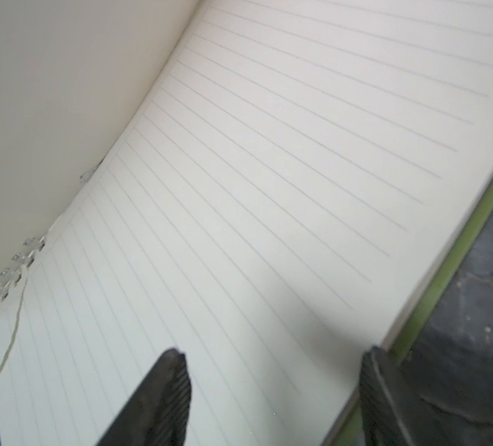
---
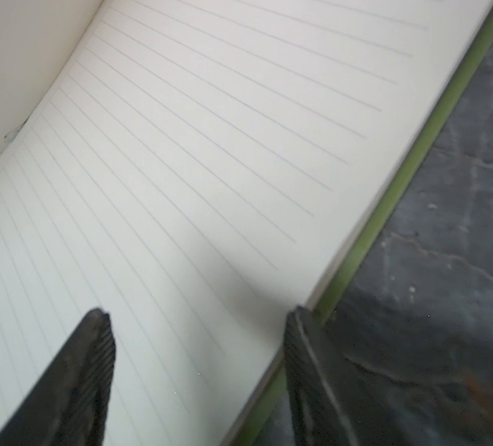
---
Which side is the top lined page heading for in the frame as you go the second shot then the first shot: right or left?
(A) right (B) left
A
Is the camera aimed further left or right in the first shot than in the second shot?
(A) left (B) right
A
